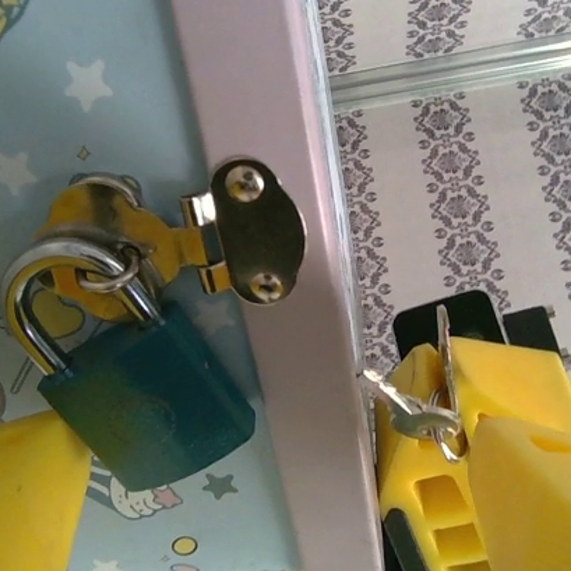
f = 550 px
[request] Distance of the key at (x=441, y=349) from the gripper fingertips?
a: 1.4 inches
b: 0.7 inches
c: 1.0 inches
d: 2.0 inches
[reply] d
